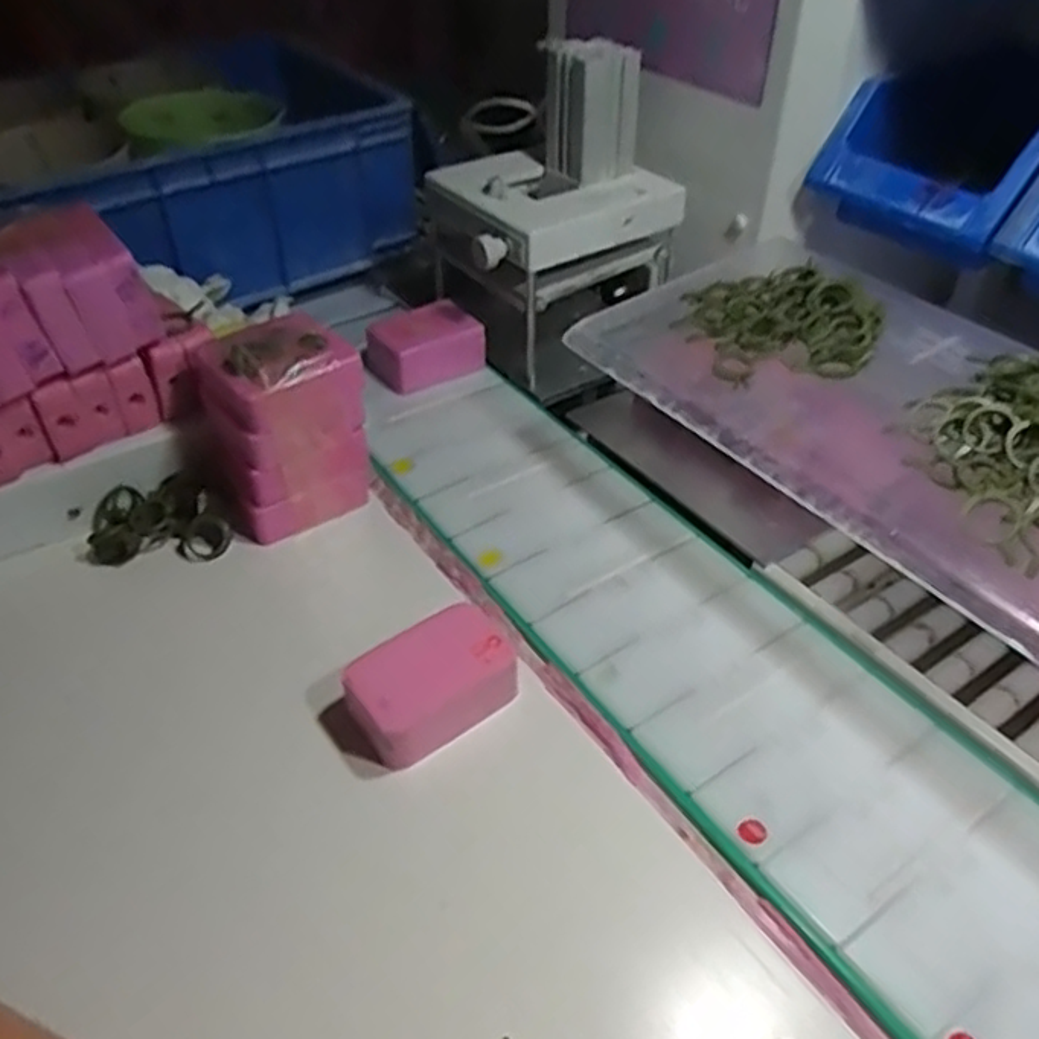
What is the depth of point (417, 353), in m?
0.586
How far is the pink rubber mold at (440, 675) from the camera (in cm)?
39.6
